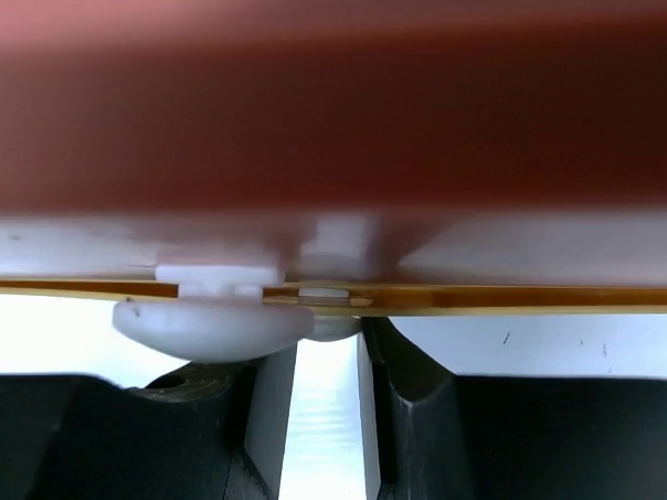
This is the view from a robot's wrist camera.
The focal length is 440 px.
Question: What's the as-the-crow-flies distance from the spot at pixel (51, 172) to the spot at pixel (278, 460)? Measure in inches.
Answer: About 3.6 in

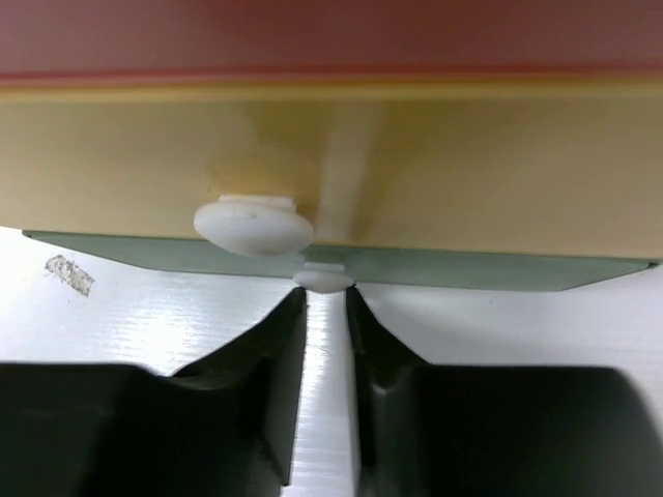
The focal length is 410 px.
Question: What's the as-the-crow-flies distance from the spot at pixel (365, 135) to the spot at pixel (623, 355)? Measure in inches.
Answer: About 6.4 in

